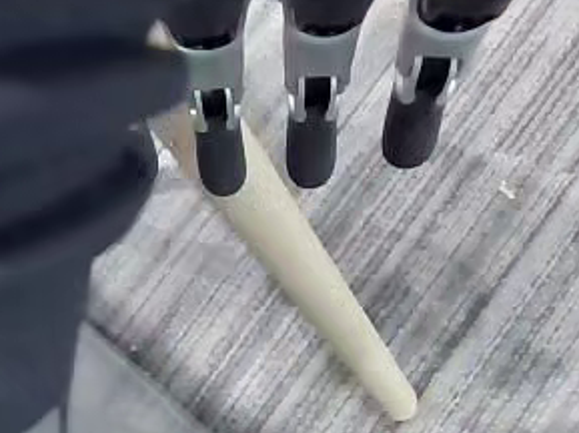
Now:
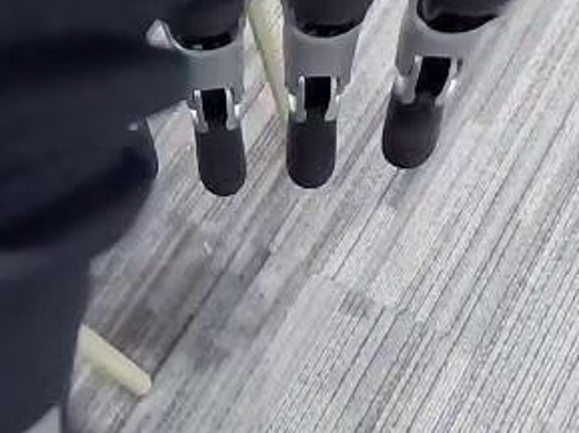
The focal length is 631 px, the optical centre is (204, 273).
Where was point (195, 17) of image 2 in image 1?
on the gripper
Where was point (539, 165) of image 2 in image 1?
out of view
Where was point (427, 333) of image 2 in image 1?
out of view
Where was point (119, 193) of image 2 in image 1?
on the gripper
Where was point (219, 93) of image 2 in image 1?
on the gripper
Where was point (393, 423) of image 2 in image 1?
out of view
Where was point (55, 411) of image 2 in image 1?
on the gripper
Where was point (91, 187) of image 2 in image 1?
on the gripper
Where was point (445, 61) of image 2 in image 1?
on the gripper
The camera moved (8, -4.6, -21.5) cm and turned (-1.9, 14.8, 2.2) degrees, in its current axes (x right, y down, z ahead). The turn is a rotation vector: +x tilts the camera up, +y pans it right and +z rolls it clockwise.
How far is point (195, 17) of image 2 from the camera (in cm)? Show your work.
In image 1: it moves with the camera, so can't triangulate
Estimated depth ≈ 12.2 cm
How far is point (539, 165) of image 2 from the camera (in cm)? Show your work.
In image 1: out of view, so can't triangulate
Estimated depth ≈ 60.6 cm
